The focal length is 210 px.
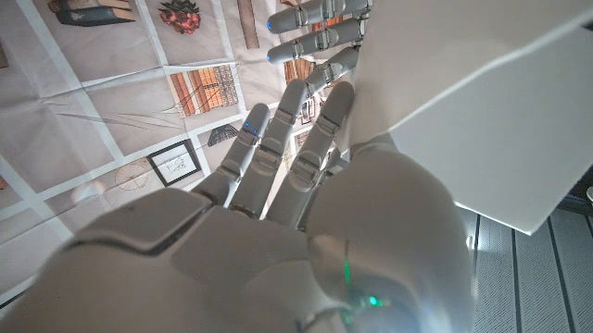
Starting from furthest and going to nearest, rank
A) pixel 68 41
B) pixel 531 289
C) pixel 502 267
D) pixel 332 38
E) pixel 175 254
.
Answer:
1. pixel 502 267
2. pixel 531 289
3. pixel 68 41
4. pixel 332 38
5. pixel 175 254

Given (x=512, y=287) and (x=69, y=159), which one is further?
(x=512, y=287)

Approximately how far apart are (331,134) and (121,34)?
22.23 inches

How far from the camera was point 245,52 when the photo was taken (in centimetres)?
65.1

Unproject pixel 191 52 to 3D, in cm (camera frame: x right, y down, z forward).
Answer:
(-28.5, -29.4, 53.9)

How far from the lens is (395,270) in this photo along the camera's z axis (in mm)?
52

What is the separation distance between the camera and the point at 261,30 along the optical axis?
0.675 metres

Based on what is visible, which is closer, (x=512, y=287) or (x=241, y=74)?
(x=241, y=74)

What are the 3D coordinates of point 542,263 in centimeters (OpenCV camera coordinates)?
(144.0, 49.3, 122.7)

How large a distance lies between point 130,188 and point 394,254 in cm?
64.5

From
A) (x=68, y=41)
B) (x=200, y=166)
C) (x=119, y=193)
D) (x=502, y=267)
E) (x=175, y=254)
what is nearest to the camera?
(x=175, y=254)

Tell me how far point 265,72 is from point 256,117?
2.185ft

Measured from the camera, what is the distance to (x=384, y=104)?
0.103 m

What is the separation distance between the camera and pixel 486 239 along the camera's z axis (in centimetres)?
140.0

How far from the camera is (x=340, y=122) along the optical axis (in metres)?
0.120

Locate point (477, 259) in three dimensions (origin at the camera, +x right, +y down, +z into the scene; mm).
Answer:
(1125, 504, 1307)

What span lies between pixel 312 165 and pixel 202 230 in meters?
0.064

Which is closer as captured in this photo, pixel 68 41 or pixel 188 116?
pixel 68 41

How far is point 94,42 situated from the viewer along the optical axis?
40.9 centimetres

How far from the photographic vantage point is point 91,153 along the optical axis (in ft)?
1.463

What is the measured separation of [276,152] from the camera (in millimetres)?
114

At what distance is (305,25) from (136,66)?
480 mm

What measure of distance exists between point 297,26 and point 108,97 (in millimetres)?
488
